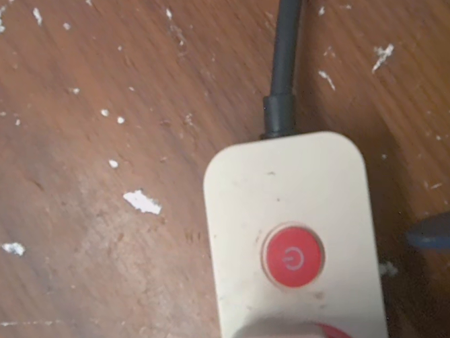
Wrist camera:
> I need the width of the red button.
approximately 0.014 m
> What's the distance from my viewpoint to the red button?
approximately 0.108 m
